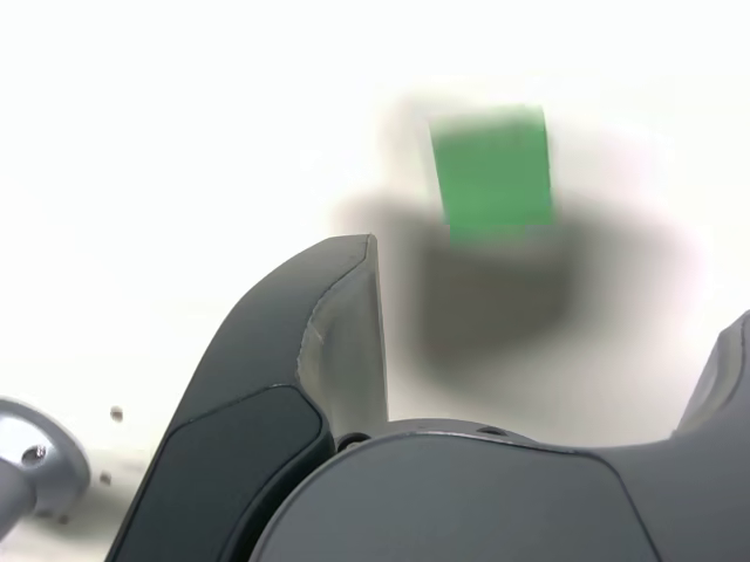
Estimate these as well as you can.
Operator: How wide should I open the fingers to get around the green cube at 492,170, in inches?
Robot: I'd put it at 1.6 in.
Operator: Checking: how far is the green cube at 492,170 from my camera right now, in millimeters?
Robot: Estimated at 170 mm.
